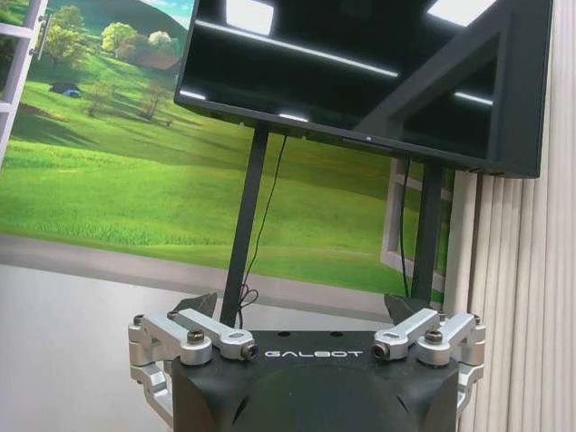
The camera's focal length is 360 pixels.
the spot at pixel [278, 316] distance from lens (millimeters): 1051
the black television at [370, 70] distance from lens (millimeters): 911
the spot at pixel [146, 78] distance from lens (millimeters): 1109
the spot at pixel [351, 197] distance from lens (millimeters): 1123
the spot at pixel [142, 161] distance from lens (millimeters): 1072
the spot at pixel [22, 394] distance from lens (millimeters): 953
